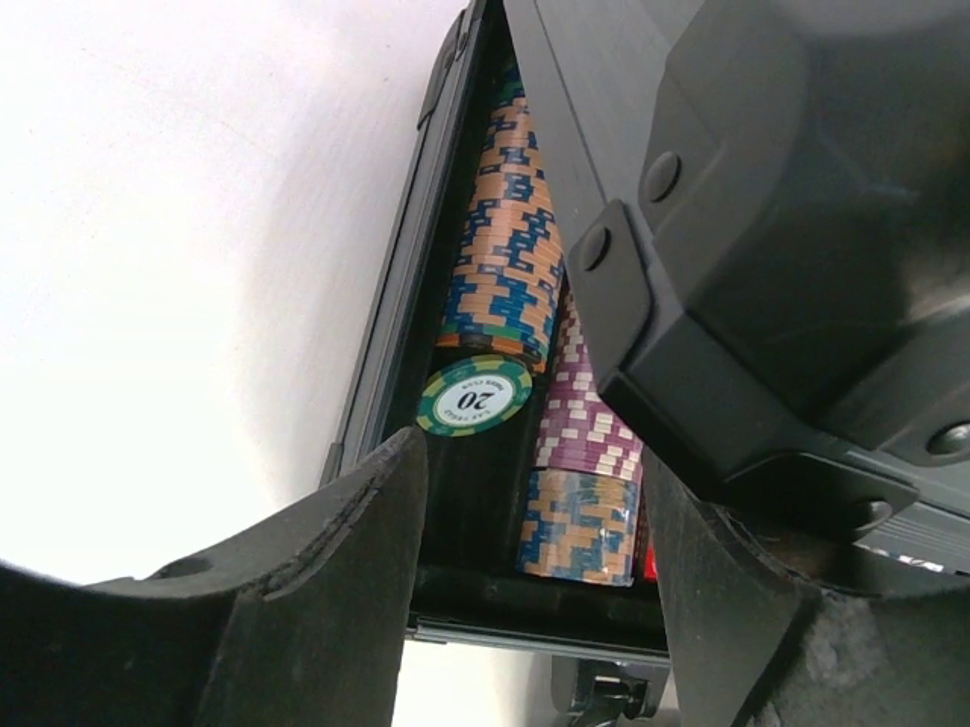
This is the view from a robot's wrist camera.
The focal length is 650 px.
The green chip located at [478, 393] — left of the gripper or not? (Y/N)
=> Y
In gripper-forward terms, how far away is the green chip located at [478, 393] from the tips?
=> 4.7 centimeters
